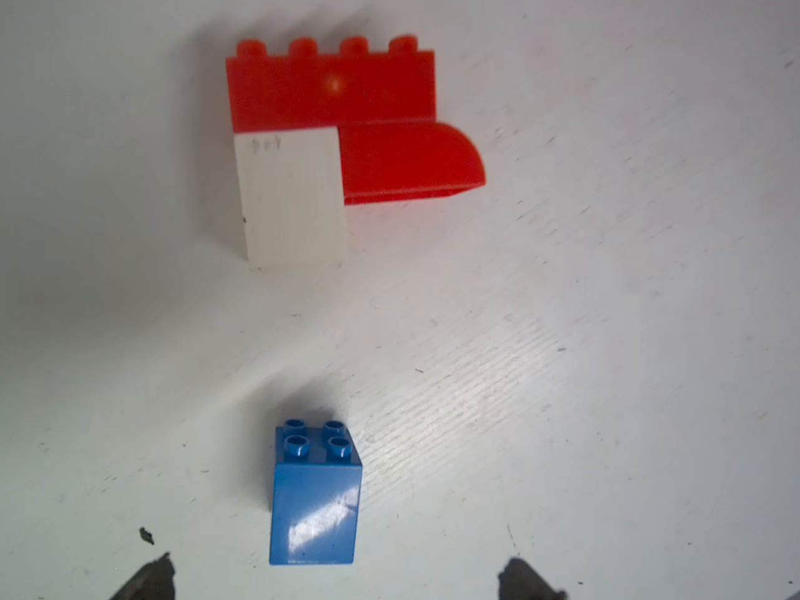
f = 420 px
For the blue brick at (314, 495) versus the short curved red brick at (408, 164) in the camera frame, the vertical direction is down.
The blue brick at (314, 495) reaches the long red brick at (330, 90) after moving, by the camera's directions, 1 centimeter to the right, 12 centimeters up and 2 centimeters back.
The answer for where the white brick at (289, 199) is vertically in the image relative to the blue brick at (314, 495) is up.
